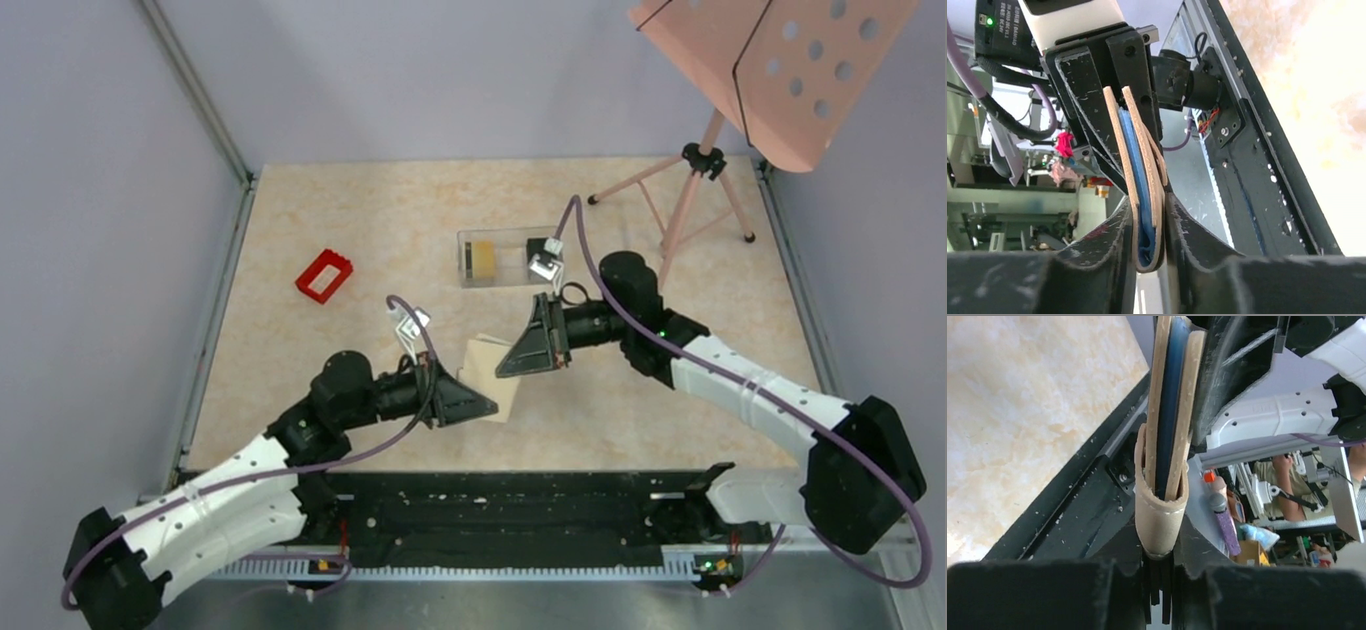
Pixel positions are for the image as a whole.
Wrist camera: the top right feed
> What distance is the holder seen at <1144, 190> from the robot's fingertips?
3 cm
